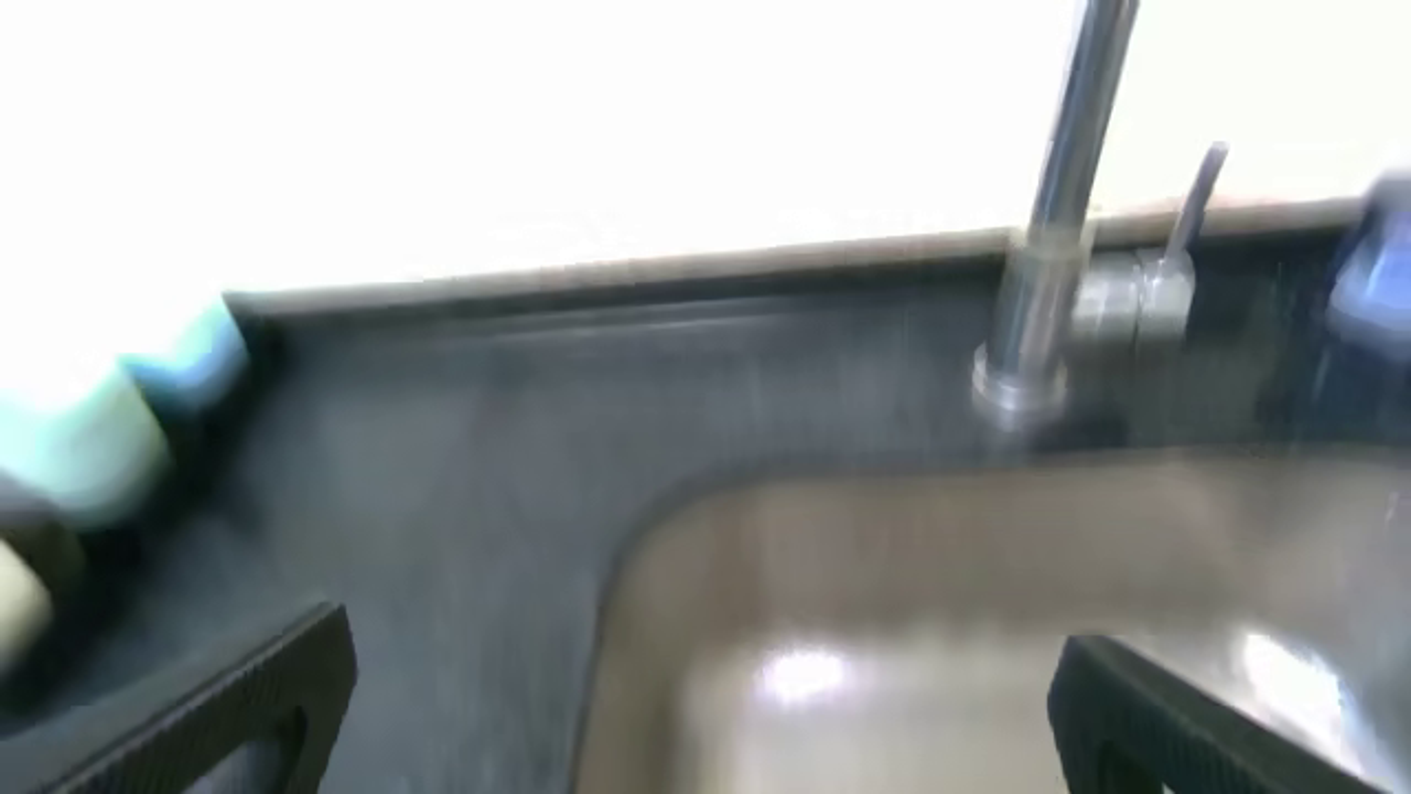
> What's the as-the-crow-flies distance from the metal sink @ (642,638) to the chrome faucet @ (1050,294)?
0.257 m
